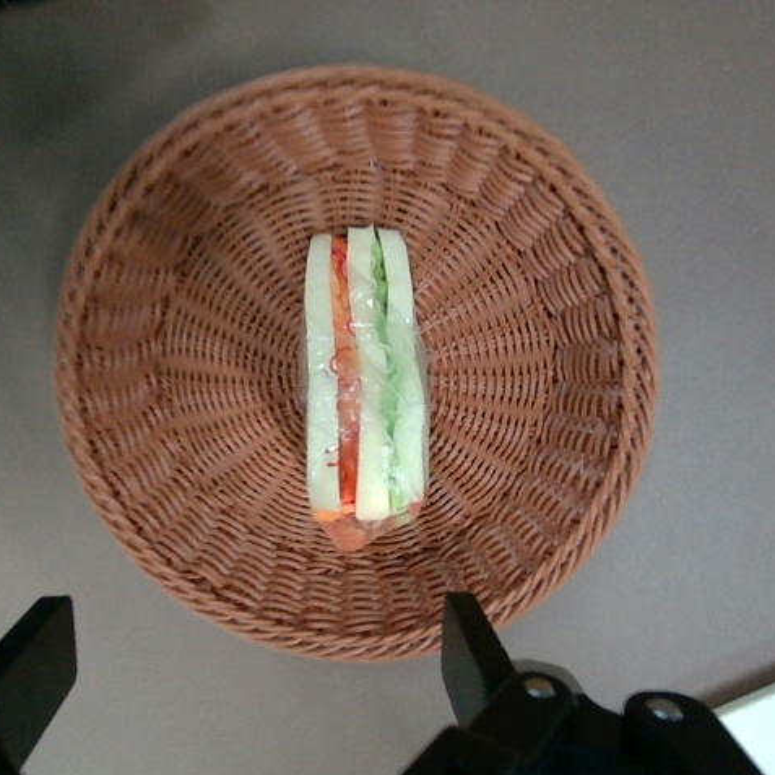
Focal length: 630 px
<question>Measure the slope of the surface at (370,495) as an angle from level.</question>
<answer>~31°</answer>
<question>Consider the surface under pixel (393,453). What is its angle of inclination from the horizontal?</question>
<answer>~48°</answer>
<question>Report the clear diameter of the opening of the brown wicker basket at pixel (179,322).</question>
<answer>~27.3 cm</answer>
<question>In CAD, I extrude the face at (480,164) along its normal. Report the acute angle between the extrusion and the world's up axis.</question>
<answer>~53°</answer>
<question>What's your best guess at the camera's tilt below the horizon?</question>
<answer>~79°</answer>
